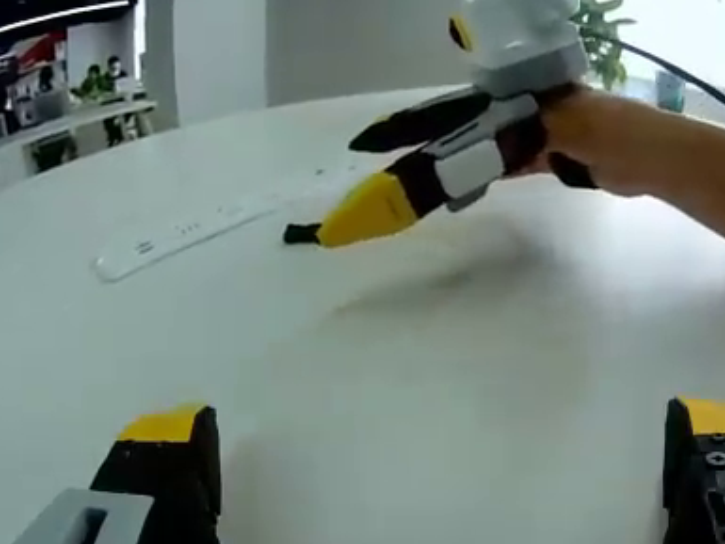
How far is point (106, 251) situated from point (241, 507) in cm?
26.3

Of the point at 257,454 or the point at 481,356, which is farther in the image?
the point at 481,356

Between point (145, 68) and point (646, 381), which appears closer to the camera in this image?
point (646, 381)

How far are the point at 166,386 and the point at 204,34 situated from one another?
8.448ft

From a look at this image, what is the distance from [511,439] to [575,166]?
173mm

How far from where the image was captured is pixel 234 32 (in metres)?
2.177

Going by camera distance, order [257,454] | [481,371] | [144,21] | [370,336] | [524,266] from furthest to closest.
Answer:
[144,21] > [524,266] > [370,336] > [481,371] > [257,454]

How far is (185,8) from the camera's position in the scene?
1.875 m

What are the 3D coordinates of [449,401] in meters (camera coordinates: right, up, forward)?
(0.034, -0.055, 0.159)

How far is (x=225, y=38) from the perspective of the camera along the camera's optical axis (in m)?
2.151

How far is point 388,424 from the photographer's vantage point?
152 millimetres

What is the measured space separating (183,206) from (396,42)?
8.239ft

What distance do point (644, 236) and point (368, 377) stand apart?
10.17 inches

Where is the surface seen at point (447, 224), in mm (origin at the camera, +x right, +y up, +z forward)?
(66, 36, 305)

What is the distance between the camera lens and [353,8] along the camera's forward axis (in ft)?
8.015

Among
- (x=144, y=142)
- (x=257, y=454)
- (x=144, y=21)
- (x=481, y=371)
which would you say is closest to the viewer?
(x=257, y=454)

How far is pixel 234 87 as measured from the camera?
2374 mm

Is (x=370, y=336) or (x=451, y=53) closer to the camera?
(x=370, y=336)

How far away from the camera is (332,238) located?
0.204 m

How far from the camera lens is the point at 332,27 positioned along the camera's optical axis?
2.632 meters

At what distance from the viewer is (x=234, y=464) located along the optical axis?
137mm

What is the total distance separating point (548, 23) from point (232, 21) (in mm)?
2625

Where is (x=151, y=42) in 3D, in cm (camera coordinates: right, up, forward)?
(-154.9, 148.9, 215.1)
